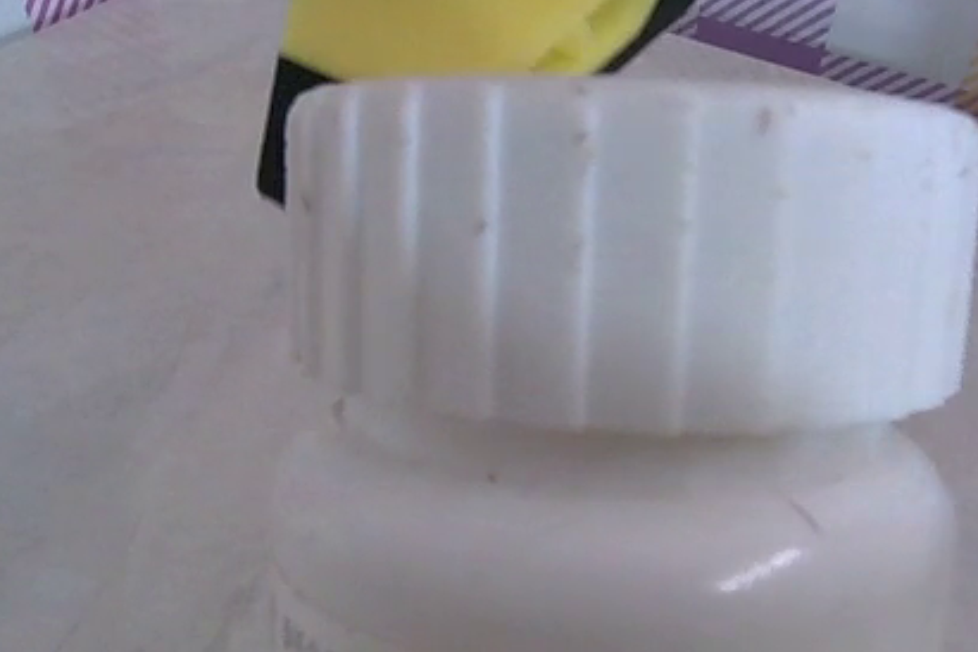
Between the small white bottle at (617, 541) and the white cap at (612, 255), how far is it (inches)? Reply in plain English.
As the crow flies, the white cap at (612, 255) to the small white bottle at (617, 541) is 0.6 inches.
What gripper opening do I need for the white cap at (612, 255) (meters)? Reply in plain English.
From the image, the width of the white cap at (612, 255) is estimated at 0.017 meters.
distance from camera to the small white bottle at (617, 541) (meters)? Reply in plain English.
In camera coordinates, the small white bottle at (617, 541) has a depth of 0.047 meters.
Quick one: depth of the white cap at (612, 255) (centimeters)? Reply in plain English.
The estimated depth of the white cap at (612, 255) from the camera is 4.4 centimeters.
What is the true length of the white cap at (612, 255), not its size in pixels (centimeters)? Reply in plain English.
The longest visible dimension of the white cap at (612, 255) is 3.9 centimeters.
